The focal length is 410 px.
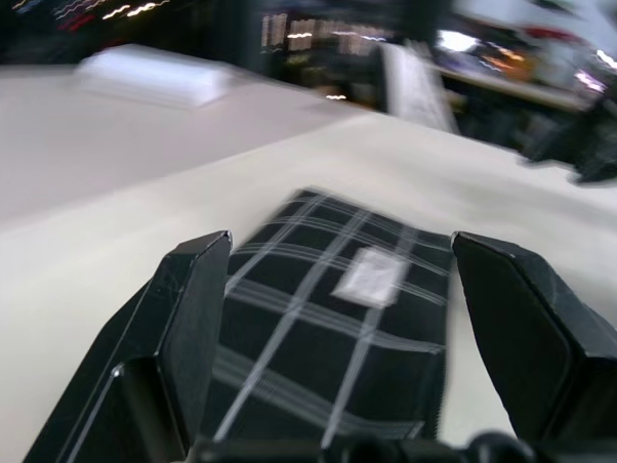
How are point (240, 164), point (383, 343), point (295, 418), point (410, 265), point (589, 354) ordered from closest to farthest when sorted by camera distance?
point (589, 354) < point (295, 418) < point (383, 343) < point (410, 265) < point (240, 164)

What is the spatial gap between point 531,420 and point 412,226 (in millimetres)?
264

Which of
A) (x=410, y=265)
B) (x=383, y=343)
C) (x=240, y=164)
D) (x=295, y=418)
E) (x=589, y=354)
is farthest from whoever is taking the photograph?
(x=240, y=164)

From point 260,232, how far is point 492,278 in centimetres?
20.7

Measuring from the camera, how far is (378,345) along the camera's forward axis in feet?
0.687

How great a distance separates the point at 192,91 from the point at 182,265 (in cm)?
53.9

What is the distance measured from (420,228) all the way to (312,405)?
19.5 centimetres

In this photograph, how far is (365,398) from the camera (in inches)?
7.13

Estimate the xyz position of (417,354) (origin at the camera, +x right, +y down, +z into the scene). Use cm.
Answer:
(5.7, 6.5, 21.0)

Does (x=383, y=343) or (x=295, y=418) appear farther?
(x=383, y=343)

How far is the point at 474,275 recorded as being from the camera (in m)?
0.093

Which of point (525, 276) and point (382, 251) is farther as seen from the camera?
point (382, 251)

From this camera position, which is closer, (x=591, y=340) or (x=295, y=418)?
(x=591, y=340)

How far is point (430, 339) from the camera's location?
0.727ft

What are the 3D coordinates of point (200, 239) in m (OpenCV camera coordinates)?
(-0.025, 0.002, 0.093)

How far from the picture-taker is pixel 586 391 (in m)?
0.061

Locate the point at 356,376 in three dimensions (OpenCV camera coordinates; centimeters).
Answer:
(2.3, 6.9, 19.1)

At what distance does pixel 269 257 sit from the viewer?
254 mm

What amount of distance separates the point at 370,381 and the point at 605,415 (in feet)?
0.451

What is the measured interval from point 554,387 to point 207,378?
0.061 metres

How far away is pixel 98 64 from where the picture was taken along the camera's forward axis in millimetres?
572

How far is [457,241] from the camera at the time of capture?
0.103 metres

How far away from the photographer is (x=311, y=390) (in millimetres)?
178
